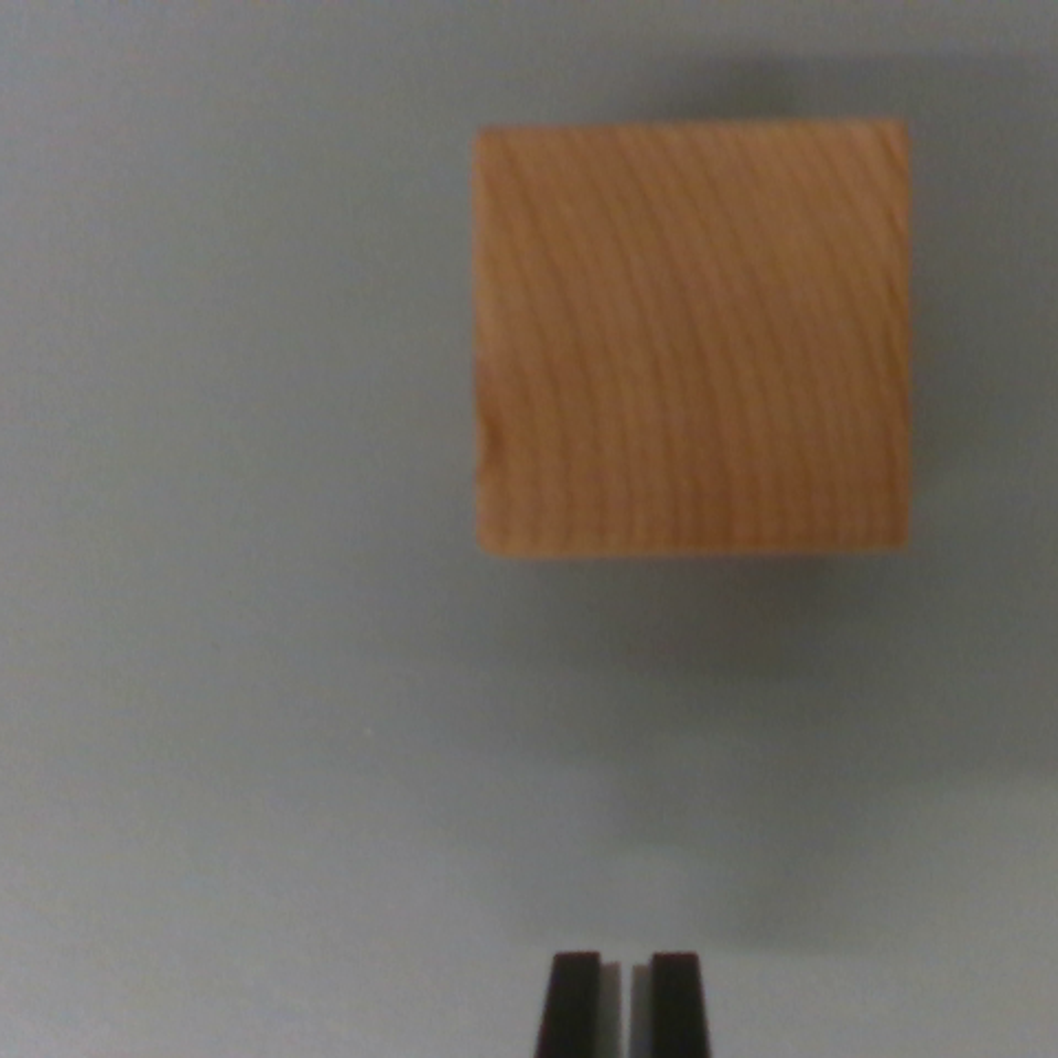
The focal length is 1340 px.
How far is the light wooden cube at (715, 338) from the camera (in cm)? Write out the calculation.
Actual size ~ 4.3 cm
Opposite edges: (474, 342), (910, 335)
Size in the image = sqrt((910 - 474)**2 + (342 - 335)**2) = 436 px
Depth = focal length * actual size / size in the image = 1340 * 4.3 / 436 = 13.2 cm
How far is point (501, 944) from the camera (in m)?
0.179
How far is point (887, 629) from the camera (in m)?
0.179
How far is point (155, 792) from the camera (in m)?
0.178
